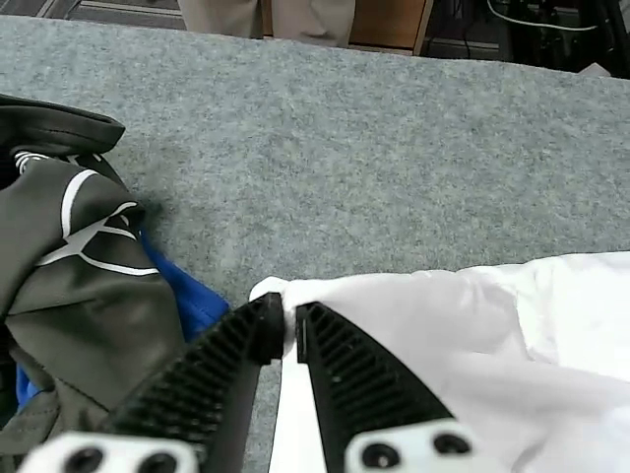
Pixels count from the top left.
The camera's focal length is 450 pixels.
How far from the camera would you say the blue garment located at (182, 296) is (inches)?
about 10.4 in

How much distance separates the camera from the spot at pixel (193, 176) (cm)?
about 31.3 cm

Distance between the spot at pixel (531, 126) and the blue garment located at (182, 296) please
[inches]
about 10.0 in

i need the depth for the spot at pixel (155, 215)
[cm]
about 30.2 cm

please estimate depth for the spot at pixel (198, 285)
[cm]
about 26.8 cm

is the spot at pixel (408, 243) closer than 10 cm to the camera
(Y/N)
N

